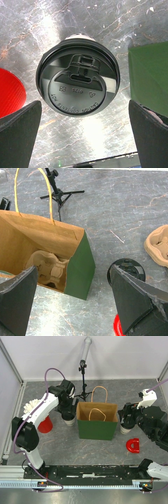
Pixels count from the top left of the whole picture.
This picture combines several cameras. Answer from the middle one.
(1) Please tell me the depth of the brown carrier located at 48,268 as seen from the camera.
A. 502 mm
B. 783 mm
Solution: A.
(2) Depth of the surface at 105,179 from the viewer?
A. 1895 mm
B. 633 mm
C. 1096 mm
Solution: B.
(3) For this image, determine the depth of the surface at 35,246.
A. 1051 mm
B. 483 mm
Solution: B.
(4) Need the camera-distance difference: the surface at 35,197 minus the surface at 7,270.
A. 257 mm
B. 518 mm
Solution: A.
